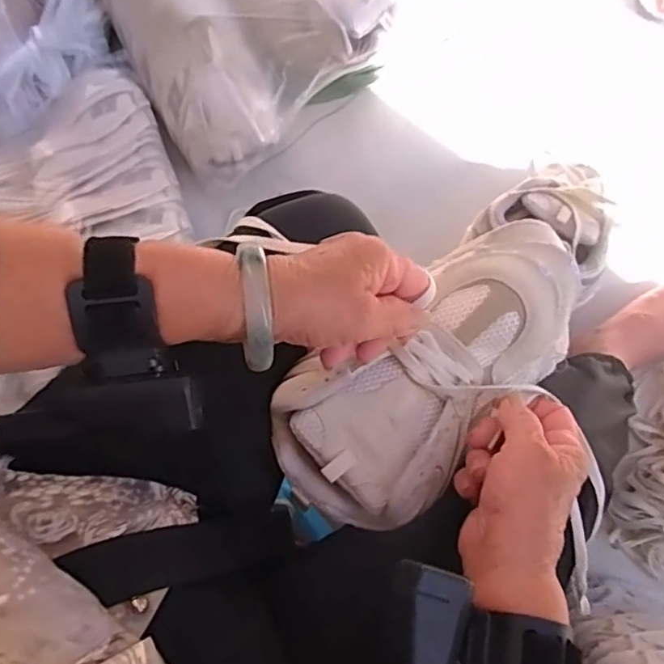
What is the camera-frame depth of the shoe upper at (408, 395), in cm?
38.9
